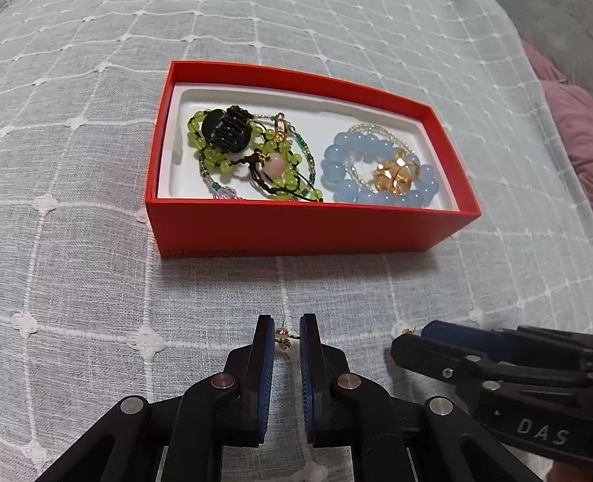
In terms of distance to the camera, which is greater: the small gold earring at pixel column 283, row 338 or the spot at pixel column 256, row 201? Reply in plain English.
It's the small gold earring at pixel column 283, row 338.
What's the z-distance of the red box at pixel column 291, row 229 from the camera? Reply in plain English.
133 millimeters from the camera.
Does the spot at pixel column 332, row 459 or the spot at pixel column 425, row 438 sit farther from the camera? Reply in plain English.
My answer is the spot at pixel column 332, row 459.
Compare the depth of the spot at pixel column 382, row 340 and the spot at pixel column 257, row 26; which is closer to the camera? Reply in plain English.
The spot at pixel column 382, row 340 is in front.
Now find how far the small gold earring at pixel column 283, row 338 is from the spot at pixel column 256, row 201. Reply in plain English.
About 66 millimeters.
What's the camera depth reading for the spot at pixel column 56, row 260? Reply in plain English.
I'd say 119 millimeters.
Distance of the spot at pixel column 331, row 390 from the lens? Reply in plain English.
Roughly 77 millimeters from the viewpoint.
